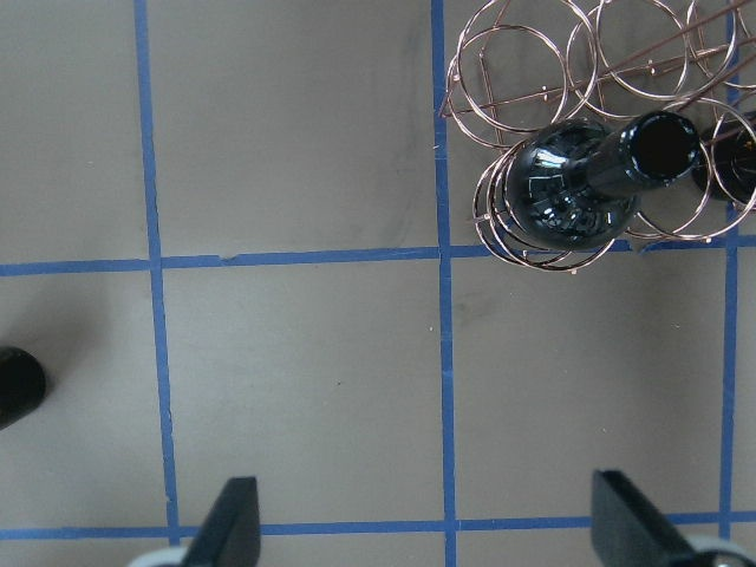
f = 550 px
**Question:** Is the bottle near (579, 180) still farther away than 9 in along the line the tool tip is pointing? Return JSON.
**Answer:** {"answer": false}

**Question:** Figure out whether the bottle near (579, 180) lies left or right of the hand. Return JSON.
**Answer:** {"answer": "right"}

